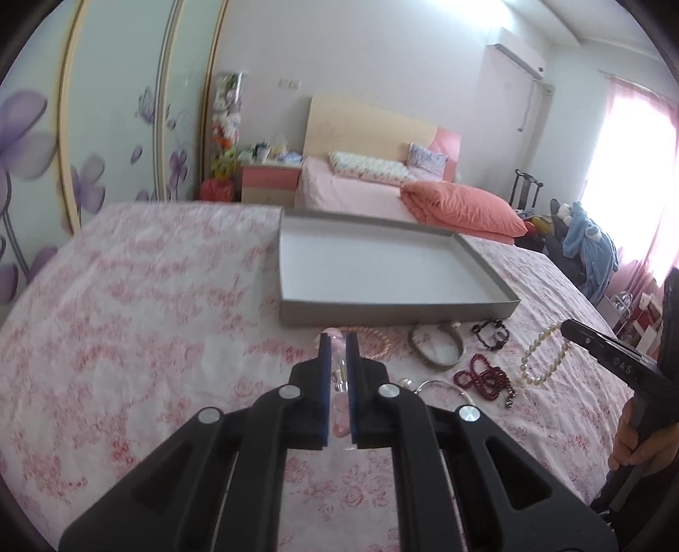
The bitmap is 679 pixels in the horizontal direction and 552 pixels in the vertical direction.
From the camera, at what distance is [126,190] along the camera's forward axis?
34.11 inches

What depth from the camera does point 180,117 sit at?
4.022 ft

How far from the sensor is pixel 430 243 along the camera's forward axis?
0.461 meters

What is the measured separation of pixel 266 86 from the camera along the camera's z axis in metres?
1.657

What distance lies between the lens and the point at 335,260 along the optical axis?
35.5cm

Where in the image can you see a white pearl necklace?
(541, 356)

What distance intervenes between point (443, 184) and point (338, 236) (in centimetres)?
128.2

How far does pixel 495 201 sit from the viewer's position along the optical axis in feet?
4.379

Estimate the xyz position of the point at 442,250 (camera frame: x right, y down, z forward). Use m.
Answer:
(0.191, -0.050, 0.453)

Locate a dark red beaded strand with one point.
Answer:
[481,375]

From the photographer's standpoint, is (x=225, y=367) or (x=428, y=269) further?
(x=428, y=269)

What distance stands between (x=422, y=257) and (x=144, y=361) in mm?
404

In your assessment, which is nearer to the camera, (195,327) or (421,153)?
(195,327)

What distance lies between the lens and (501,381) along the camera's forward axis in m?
0.228

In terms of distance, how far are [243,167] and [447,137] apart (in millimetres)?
1883

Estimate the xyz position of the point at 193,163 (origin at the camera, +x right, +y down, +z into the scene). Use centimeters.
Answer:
(-114.9, -90.0, 169.8)

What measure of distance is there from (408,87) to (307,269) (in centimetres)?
236.1

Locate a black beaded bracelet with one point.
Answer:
[490,333]

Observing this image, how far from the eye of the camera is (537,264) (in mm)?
551

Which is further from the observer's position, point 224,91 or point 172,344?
point 224,91
